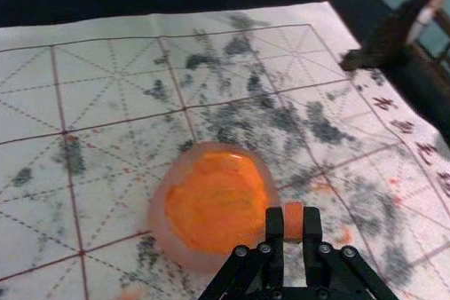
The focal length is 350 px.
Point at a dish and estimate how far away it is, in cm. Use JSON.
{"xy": [176, 224], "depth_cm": 24.1}
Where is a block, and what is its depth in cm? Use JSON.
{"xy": [293, 222], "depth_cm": 15.0}
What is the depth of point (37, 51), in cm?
31.9
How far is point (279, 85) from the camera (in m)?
0.374
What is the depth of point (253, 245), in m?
0.245
